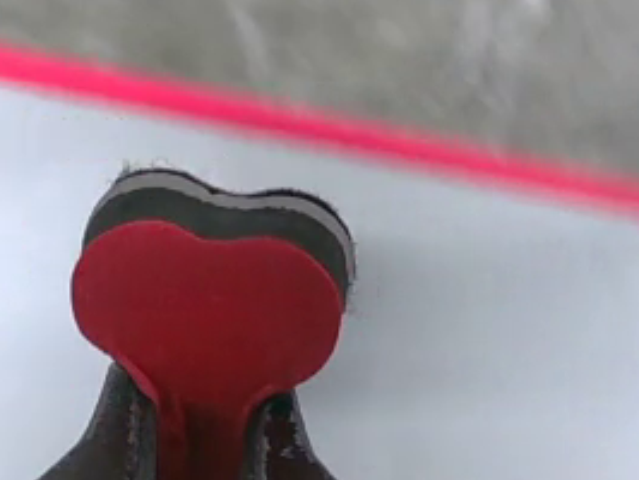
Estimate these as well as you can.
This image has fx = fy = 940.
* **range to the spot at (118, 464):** 4.1 in.
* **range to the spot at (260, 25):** 16.4 in.
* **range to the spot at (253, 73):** 16.3 in.
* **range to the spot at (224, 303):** 5.1 in.
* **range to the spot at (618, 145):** 18.8 in.
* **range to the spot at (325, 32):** 16.8 in.
